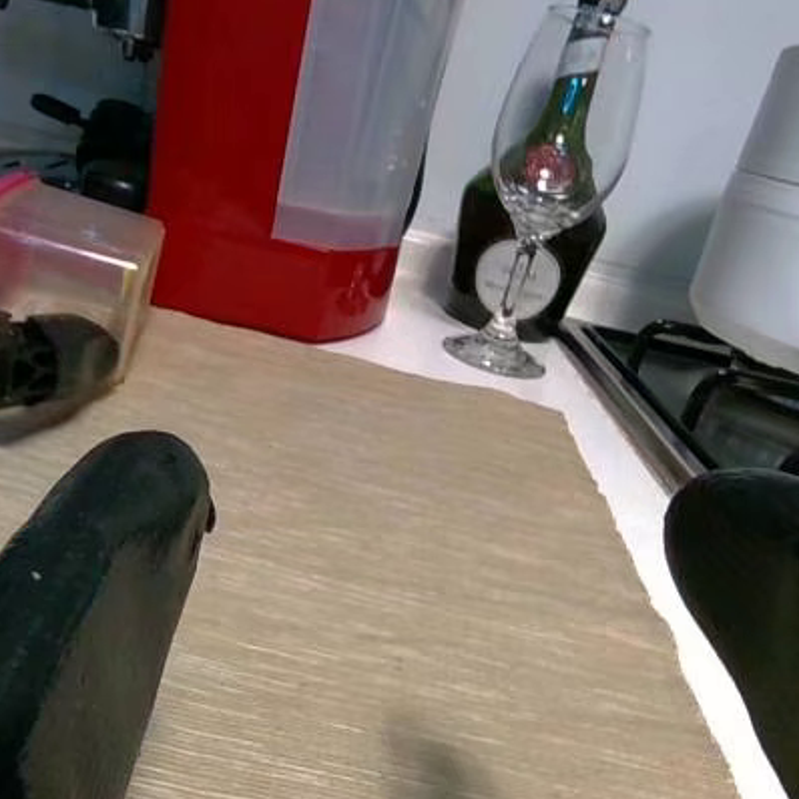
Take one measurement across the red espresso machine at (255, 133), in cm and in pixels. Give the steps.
Real size ≈ 14.7 cm
Endpoints: (154, 125), (422, 148)
Apparent size = √((422 - 154)² + (148 - 125)²) = 269 px
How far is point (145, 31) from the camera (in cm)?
45.8
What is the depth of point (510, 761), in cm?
18.8
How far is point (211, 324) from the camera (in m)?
0.434
